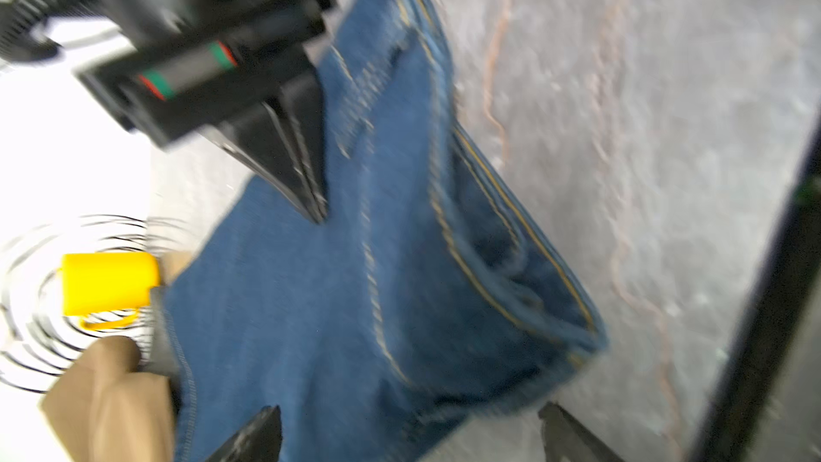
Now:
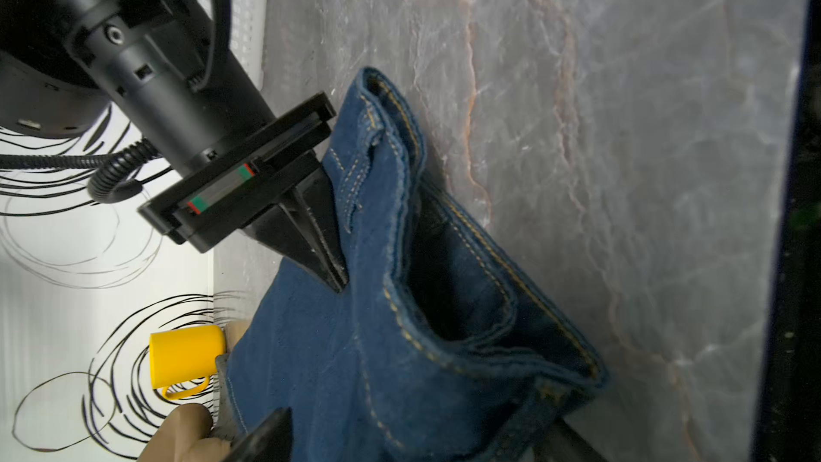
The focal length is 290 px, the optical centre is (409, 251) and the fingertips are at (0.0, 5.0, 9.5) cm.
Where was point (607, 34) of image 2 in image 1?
out of view
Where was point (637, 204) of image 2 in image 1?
[662, 159]
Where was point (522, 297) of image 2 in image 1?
[530, 242]
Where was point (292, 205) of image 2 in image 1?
[277, 111]
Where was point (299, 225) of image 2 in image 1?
[285, 137]
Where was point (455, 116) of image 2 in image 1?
[480, 40]
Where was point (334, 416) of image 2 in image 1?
[312, 348]
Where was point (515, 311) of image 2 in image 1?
[526, 255]
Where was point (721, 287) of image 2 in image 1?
[724, 245]
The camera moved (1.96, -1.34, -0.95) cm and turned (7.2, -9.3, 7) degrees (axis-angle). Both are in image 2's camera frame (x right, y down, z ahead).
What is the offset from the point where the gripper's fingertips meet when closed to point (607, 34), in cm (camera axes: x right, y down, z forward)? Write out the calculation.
In image 1: out of view, so can't triangulate
Estimated depth ≈ 9.6 cm
Right of the camera ≈ 6.6 cm
Down from the camera ≈ -6.8 cm
Offset = (right, down, depth) - fingertips = (6.6, -6.8, 9.6) - (0.0, 5.0, 9.5) = (6.6, -11.8, 0.1) cm
Is that point where the fingertips would close? no
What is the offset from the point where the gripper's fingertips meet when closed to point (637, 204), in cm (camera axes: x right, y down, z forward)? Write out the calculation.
In image 1: (662, 159)
Lens distortion: small
With the camera's turn undone = (662, 159) rotated by (-7.2, 9.3, -7) degrees = (732, 149)
Disparity in x = 732 - 637 = 95 px
Pixels from centre = 732 - 409 = 323 px
Depth = (focal length * move right - pixels from centre * move ahead) / disparity = (290 * 1.96 - 323 * (-0.95)) / 95 = (568.4 - (-306.85)) / 95 = 875.25 / 95 = 9.2 cm
Right of the camera = (x - centre x) * depth / focal length = (637 - 409) * 9.2 / 290 = 7.2 cm
Down from the camera = (y - centre y) * depth / focal length = (204 - 251) * 9.2 / 290 = -1.5 cm
Offset = (right, down, depth) - fingertips = (7.2, -1.5, 9.2) - (0.0, 5.0, 9.5) = (7.2, -6.5, -0.3) cm
Is that point where the fingertips would close? no
